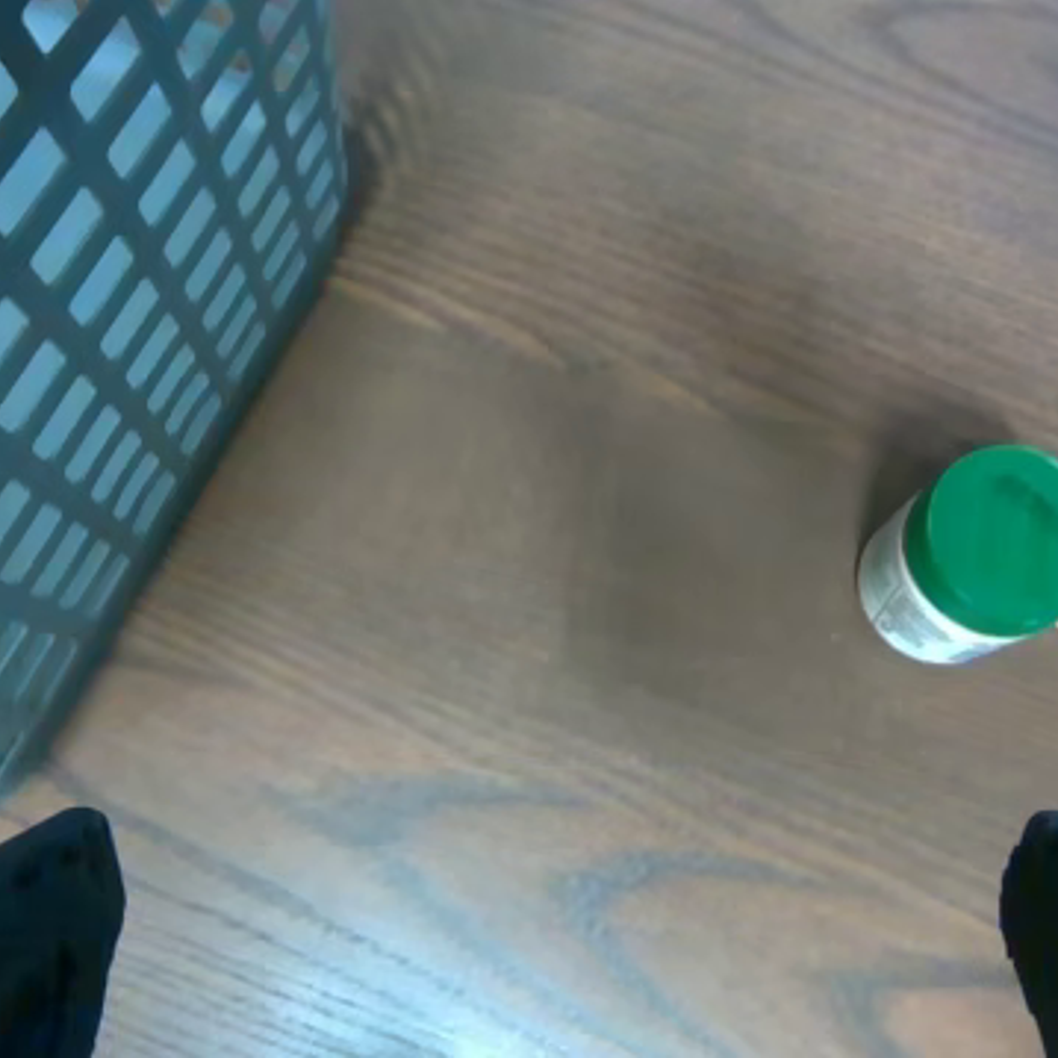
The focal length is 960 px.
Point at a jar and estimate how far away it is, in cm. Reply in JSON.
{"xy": [982, 567], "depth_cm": 33.0}
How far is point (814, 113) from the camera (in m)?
0.485
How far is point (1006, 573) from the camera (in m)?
0.330
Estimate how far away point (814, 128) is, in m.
0.483
